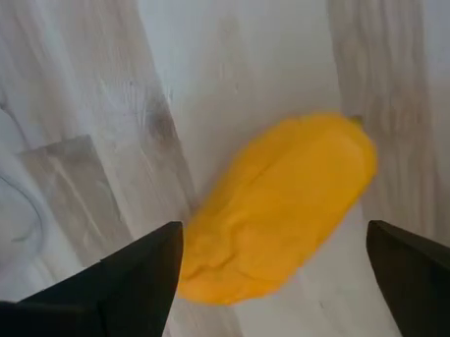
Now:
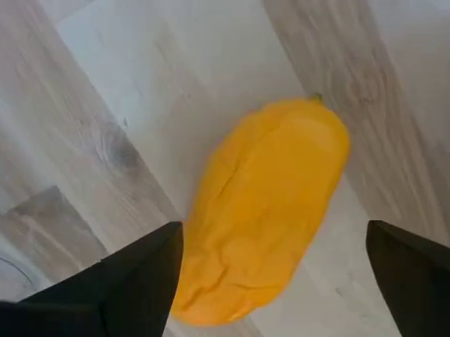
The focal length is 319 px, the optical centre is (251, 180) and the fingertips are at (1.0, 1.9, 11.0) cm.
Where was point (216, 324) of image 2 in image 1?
[209, 303]
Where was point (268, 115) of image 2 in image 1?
[307, 124]
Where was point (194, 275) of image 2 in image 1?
[203, 251]
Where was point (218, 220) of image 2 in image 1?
[240, 206]
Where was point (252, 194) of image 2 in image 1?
[277, 190]
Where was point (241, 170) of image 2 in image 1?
[273, 166]
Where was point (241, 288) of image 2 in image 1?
[242, 275]
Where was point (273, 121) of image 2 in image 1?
[314, 131]
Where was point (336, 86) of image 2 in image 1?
[373, 112]
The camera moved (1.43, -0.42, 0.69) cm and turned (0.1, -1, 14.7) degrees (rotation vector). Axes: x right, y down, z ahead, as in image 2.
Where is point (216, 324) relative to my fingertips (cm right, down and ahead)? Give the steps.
In image 1: (209, 303)
Lens distortion: small
With the camera's turn undone = (209, 303) rotated by (-0.1, 1, -14.7) degrees = (247, 309)
Disparity in x = 247 - 216 = 31 px
Pixels from centre = 247 - 251 = -4 px
Depth = (focal length · move right - pixels from centre · move ahead) / disparity = (319 · 1.43 - (-4) · 0.69) / 31 = (456.17 - (-2.76)) / 31 = 458.93 / 31 = 14.8 cm
Right of the camera = (x - centre x) · depth / focal length = (216 - 251) · 14.8 / 319 = -1.6 cm
Down from the camera = (y - centre y) · depth / focal length = (324 - 180) · 14.8 / 319 = 6.7 cm
From the fingertips = (right, down, depth) - fingertips = (-1.6, 6.7, 14.8) - (1.0, 1.9, 11.0) = (-2.6, 4.8, 3.8) cm
Is that point where the fingertips would close? no
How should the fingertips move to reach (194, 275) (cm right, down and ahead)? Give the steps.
In image 1: (203, 251)
Lens distortion: small
With the camera's turn undone = (203, 251) rotated by (-0.1, 1, -14.7) degrees = (228, 261)
Disparity in x = 228 - 194 = 34 px
Pixels from centre = 228 - 251 = -23 px
Depth = (focal length · move right - pixels from centre · move ahead) / disparity = (319 · 1.43 - (-23) · 0.69) / 34 = (456.17 - (-15.87)) / 34 = 472.04 / 34 = 13.9 cm
Right of the camera = (x - centre x) · depth / focal length = (194 - 251) · 13.9 / 319 = -2.5 cm
Down from the camera = (y - centre y) · depth / focal length = (275 - 180) · 13.9 / 319 = 4.1 cm
From the fingertips = (right, down, depth) - fingertips = (-2.5, 4.1, 13.9) - (1.0, 1.9, 11.0) = (-3.5, 2.2, 2.9) cm
Is that point where the fingertips would close? no
